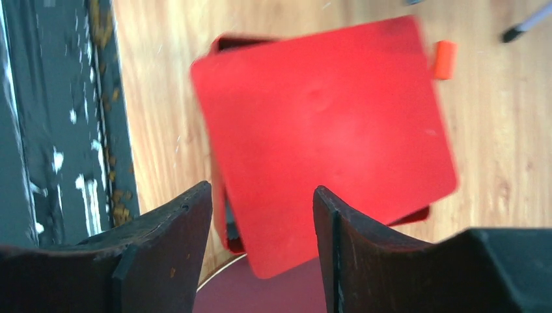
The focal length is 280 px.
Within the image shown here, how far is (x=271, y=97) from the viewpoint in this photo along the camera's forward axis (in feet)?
0.817

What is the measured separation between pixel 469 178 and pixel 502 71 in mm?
183

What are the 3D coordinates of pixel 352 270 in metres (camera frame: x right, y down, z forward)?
(0.021, 0.030, 0.073)

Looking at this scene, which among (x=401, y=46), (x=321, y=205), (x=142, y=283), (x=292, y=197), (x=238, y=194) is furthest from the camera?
(x=401, y=46)

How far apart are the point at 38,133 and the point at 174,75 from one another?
13.3cm

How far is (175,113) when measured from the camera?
291mm

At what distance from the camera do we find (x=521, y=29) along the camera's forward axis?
1.365 ft

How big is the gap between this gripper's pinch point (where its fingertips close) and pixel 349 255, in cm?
7.8

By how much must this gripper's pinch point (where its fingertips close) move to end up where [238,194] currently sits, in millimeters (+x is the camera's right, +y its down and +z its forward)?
(-24, 16, 89)

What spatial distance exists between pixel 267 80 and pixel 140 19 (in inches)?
5.82

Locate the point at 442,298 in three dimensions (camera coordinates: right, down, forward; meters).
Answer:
(0.025, 0.021, 0.041)

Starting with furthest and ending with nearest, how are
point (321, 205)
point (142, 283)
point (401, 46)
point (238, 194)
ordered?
point (401, 46), point (238, 194), point (321, 205), point (142, 283)

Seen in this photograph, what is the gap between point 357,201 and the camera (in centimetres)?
28.0

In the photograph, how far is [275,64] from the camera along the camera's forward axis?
24.6cm

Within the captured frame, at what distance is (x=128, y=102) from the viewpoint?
276mm

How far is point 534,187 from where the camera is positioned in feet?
1.604

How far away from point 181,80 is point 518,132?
542mm

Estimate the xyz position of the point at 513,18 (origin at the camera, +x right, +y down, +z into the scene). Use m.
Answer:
(0.390, -0.221, 0.450)

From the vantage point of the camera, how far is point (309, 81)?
0.861ft

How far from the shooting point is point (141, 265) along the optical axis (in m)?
0.070

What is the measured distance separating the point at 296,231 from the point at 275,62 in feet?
0.505

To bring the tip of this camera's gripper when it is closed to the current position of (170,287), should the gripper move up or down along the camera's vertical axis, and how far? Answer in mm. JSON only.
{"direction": "down", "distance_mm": 24}

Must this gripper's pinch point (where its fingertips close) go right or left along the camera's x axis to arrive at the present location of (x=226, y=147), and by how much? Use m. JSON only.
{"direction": "left", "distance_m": 0.033}

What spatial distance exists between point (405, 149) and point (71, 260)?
31.1cm

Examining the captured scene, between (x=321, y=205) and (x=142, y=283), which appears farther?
(x=321, y=205)

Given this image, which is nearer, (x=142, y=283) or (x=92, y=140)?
(x=142, y=283)
